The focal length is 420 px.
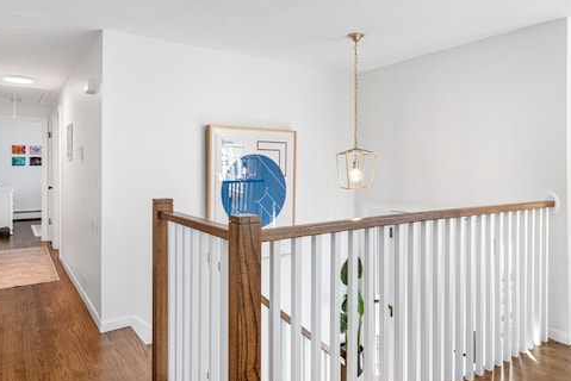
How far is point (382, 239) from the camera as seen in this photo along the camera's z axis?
1.94 meters

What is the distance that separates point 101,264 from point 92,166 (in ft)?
2.88

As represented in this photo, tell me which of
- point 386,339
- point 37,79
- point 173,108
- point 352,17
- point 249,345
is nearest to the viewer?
point 249,345

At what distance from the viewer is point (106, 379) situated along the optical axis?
2476 mm

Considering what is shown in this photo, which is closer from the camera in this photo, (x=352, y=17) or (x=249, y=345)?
(x=249, y=345)

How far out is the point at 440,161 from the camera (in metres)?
3.86

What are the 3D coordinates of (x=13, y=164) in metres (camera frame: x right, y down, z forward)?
(-6.33, -0.59, 9.85)

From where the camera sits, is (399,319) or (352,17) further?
(352,17)

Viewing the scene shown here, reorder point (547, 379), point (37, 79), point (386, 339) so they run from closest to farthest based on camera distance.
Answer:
point (386, 339) → point (547, 379) → point (37, 79)

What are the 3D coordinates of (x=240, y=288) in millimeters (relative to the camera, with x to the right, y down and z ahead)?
(-159, 346, 1466)

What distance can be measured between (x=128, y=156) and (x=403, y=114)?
2.63 metres

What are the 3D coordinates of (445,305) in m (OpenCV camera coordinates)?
(0.87, 0.62, 2.25)

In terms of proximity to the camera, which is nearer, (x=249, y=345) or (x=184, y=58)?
(x=249, y=345)

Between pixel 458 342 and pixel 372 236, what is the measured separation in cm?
93

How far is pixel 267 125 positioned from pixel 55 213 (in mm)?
4120

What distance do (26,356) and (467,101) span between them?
387 cm

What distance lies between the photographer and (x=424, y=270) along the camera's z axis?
215 centimetres

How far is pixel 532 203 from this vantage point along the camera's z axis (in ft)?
9.52

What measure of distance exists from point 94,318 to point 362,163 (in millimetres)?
3043

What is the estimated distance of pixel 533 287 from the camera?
289 cm

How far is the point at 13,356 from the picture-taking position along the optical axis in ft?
9.04

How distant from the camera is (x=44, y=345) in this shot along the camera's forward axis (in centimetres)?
293

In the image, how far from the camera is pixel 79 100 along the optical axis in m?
4.13
